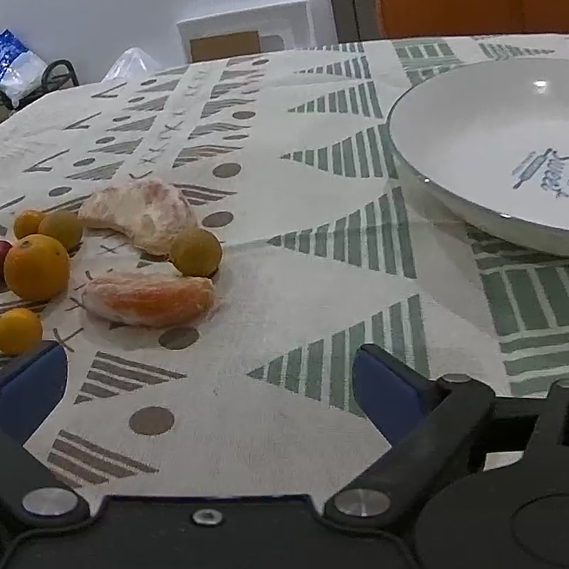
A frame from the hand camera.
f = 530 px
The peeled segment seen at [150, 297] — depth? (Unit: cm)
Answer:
24.7 cm, roughly.
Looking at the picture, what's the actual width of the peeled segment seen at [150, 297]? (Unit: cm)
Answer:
Around 2.8 cm, I'd say.
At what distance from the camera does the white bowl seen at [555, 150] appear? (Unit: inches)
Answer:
It's about 10.9 in away.
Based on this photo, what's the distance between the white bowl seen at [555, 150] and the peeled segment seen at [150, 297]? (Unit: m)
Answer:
About 0.256 m.
